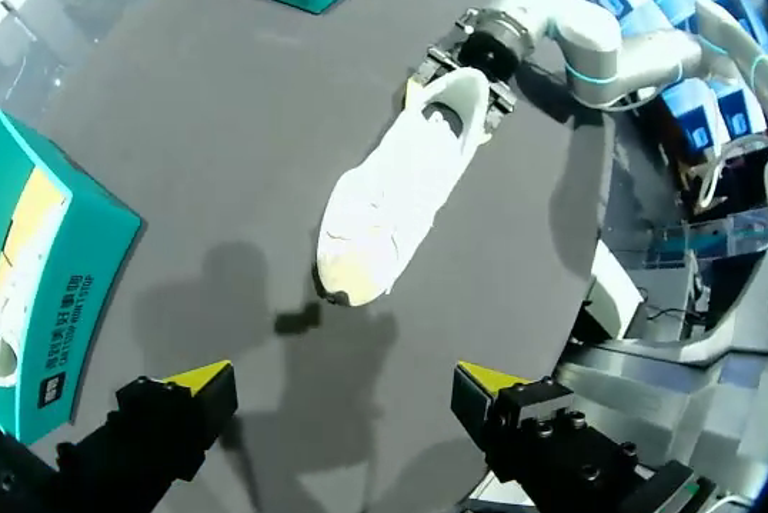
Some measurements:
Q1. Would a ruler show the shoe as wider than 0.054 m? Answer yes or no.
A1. yes

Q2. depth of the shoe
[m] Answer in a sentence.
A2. Relative to the camera, the shoe sits at a depth of 0.279 m.

